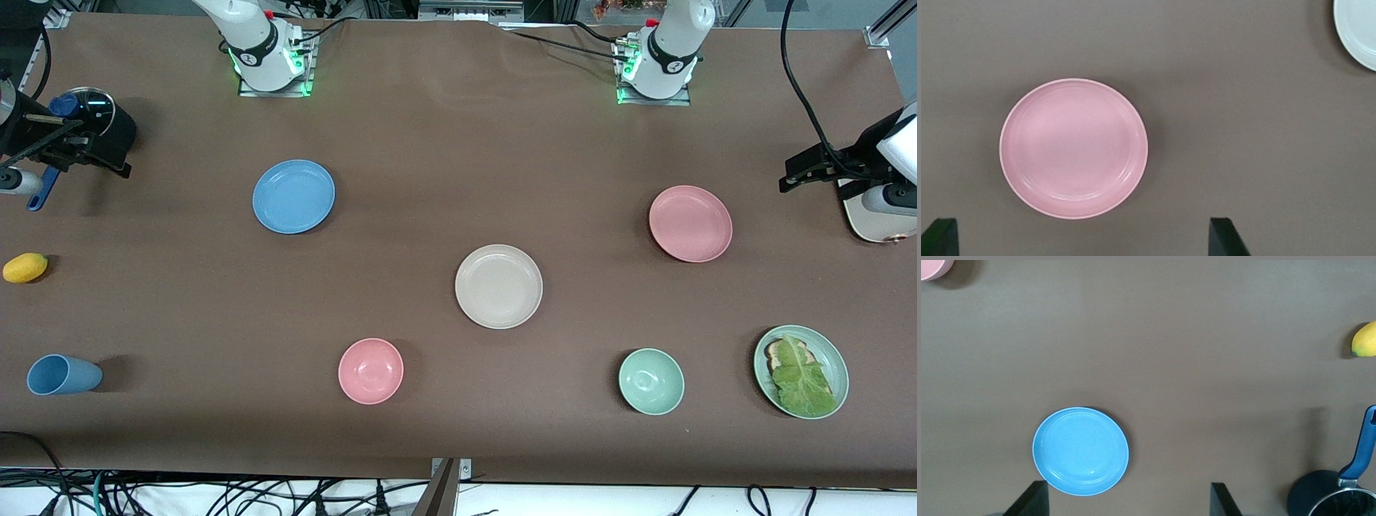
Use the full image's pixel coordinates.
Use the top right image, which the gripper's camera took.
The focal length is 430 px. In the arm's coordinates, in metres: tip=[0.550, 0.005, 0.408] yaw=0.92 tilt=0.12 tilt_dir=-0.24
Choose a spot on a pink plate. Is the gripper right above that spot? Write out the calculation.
Pink plate: at (1074, 146)
Where the gripper would land: (1088, 50)
Error right in the image ~ -0.024 m
Error up in the image ~ -0.133 m
Image right, in the arm's axes = (cos(yaw), sin(yaw)) = (cos(0.92), sin(0.92)) = (0.606, 0.796)
Image up, in the arm's axes = (-sin(yaw), cos(yaw)) = (-0.796, 0.606)
Move = error right * image right + error up * image up = -0.024 * (0.606, 0.796) + (-0.133) * (-0.796, 0.606) = (0.091, -0.100) m
Target = tip + move = (0.550, 0.005) + (0.091, -0.100) = (0.641, -0.095) m
Distance to move = sqrt(0.091**2 + (-0.100)**2) = 0.135 m
Lined up (within 0.02 m)? 0.135 >= 0.02, so no
